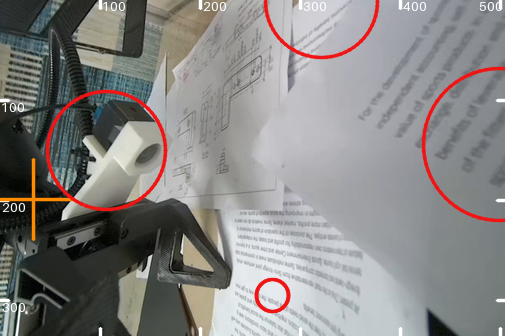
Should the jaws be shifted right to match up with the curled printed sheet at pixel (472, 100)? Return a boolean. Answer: True
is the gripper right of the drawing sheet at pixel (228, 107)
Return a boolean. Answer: True
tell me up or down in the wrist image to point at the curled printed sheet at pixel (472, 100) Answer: Up.
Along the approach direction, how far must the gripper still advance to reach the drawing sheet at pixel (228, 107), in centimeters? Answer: 19.2 cm.
